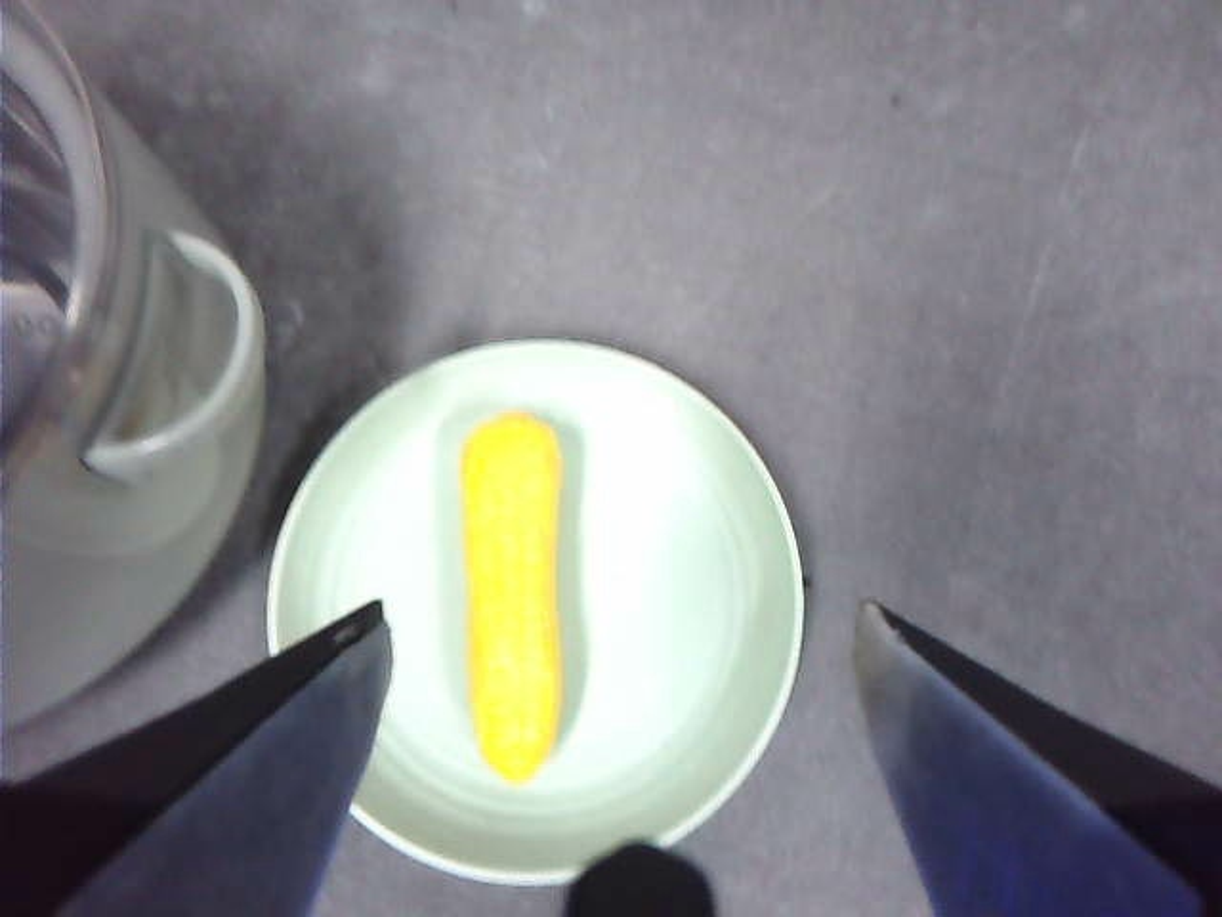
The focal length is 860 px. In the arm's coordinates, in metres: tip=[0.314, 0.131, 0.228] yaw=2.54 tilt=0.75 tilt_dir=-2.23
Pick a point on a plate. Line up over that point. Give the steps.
Plate: pixel (676, 572)
Where the gripper would land: (585, 724)
Gap right in the image: about 0.036 m
Gap up in the image: about 0.060 m
Image right, in the arm's axes = (cos(yaw), sin(yaw)) = (cos(2.54), sin(2.54)) = (-0.824, 0.566)
Image up, in the arm's axes = (-sin(yaw), cos(yaw)) = (-0.566, -0.824)
Move = gap right * image right + gap up * image up = 0.036 * (-0.824, 0.566) + 0.060 * (-0.566, -0.824) = (-0.064, -0.029) m
Goal = tip + move = (0.314, 0.131) + (-0.064, -0.029) = (0.250, 0.102) m
Distance to move = sqrt((-0.064)^2 + (-0.029)^2) = 0.070 m
Lined up before the move (within 0.02 m)? 0.070 >= 0.02, so no
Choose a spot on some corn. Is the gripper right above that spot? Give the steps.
Corn: pixel (510, 457)
Where the gripper would land: (585, 724)
Gap right in the image: about -0.032 m
Gap up in the image: about 0.093 m
Image right, in the arm's axes = (cos(yaw), sin(yaw)) = (cos(2.54), sin(2.54)) = (-0.824, 0.566)
Image up, in the arm's axes = (-sin(yaw), cos(yaw)) = (-0.566, -0.824)
Move = gap right * image right + gap up * image up = -0.032 * (-0.824, 0.566) + 0.093 * (-0.566, -0.824) = (-0.026, -0.095) m
Goal = tip + move = (0.314, 0.131) + (-0.026, -0.095) = (0.288, 0.036) m
Distance to move = sqrt((-0.026)^2 + (-0.095)^2) = 0.098 m
Lined up (within 0.02 m)? 0.098 >= 0.02, so no
